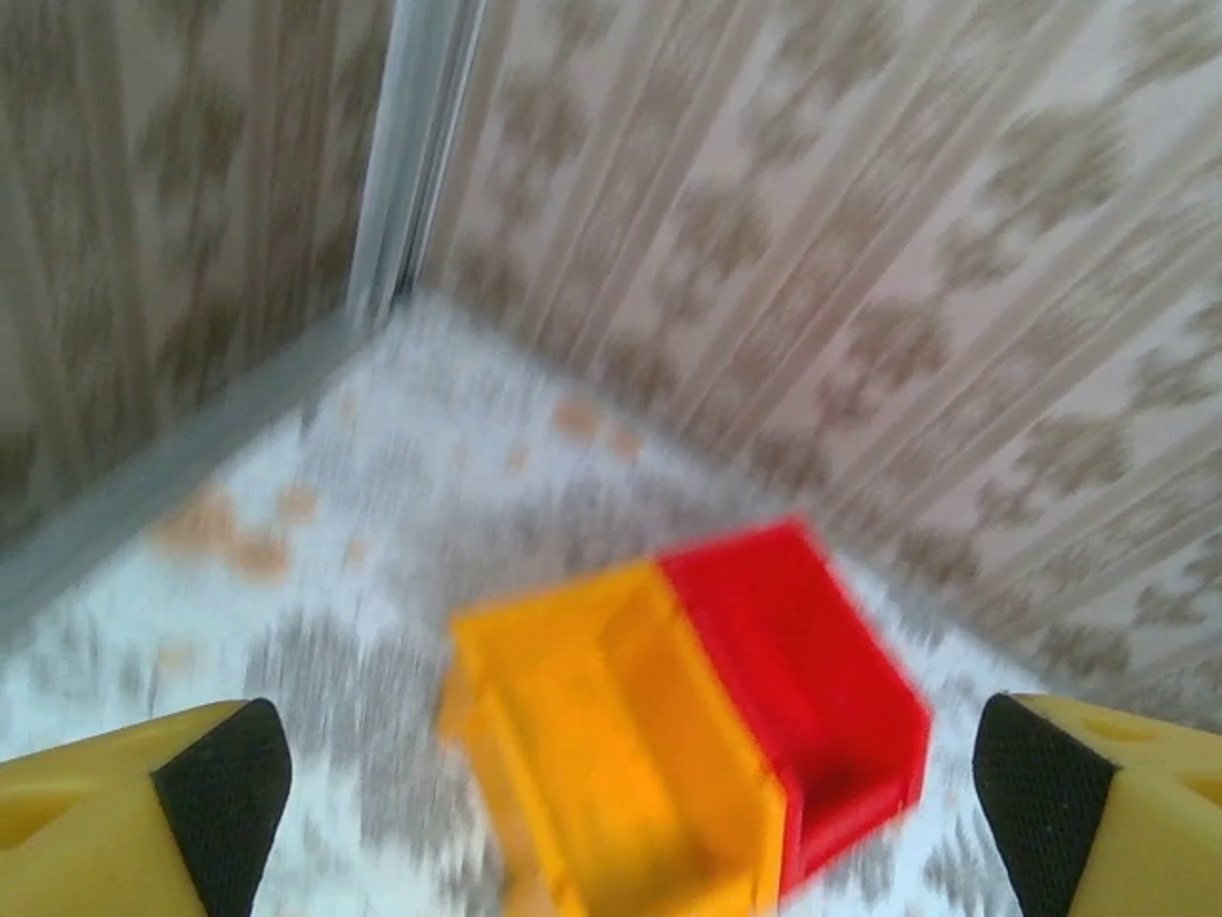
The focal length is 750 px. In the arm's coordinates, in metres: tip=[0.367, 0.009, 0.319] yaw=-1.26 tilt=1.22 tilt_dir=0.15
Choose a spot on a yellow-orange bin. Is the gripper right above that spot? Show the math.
Yellow-orange bin: at (611, 746)
Spot straight below the gripper: below the picture
Gap right in the picture ≈ 0.119 m
Gap up in the picture ≈ 0.124 m
Picture right, in the arm's axes = (cos(yaw), sin(yaw)) = (cos(-1.26), sin(-1.26)) = (0.306, -0.952)
Picture up, in the arm's axes = (-sin(yaw), cos(yaw)) = (0.952, 0.306)
Move = gap right × picture right + gap up × picture up = 0.119 × (0.306, -0.952) + 0.124 × (0.952, 0.306) = (0.154, -0.075) m
Goal = tip + move = (0.367, 0.009) + (0.154, -0.075) = (0.521, -0.066) m
Distance to move = √(0.154² + (-0.075)²) = 0.171 m
Lined up (within 0.02 m)? 0.171 ≥ 0.02, so no
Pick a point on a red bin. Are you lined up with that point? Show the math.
Red bin: at (812, 669)
Spot straight below the gripper: below the picture
Gap right in the picture ≈ 0.247 m
Gap up in the picture ≈ 0.182 m
Picture right, in the arm's axes = (cos(yaw), sin(yaw)) = (cos(-1.26), sin(-1.26)) = (0.306, -0.952)
Picture up, in the arm's axes = (-sin(yaw), cos(yaw)) = (0.952, 0.306)
Move = gap right × picture right + gap up × picture up = 0.247 × (0.306, -0.952) + 0.182 × (0.952, 0.306) = (0.249, -0.179) m
Goal = tip + move = (0.367, 0.009) + (0.249, -0.179) = (0.616, -0.170) m
Distance to move = √(0.249² + (-0.179)²) = 0.307 m
Lined up (within 0.02 m)? 0.307 ≥ 0.02, so no
